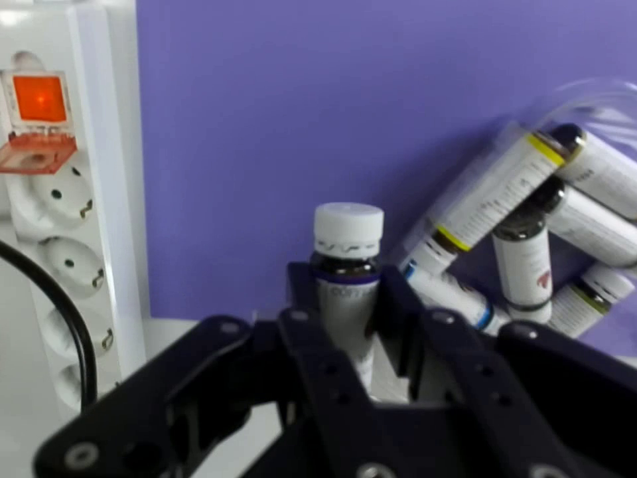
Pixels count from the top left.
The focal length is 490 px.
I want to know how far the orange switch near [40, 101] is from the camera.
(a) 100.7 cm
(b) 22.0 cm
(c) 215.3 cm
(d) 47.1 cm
(b) 22.0 cm

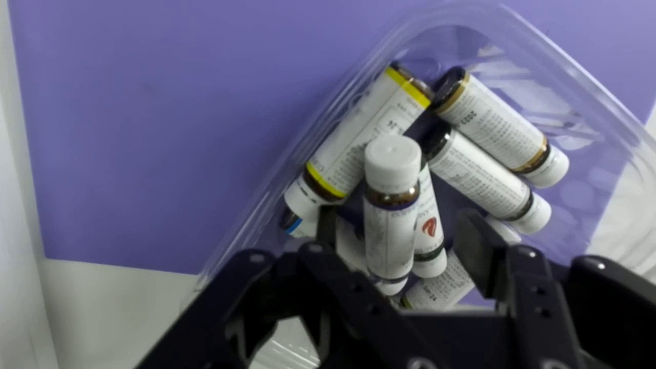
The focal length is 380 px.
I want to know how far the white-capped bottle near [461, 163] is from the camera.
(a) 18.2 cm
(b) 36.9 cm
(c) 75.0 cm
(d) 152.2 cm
(a) 18.2 cm

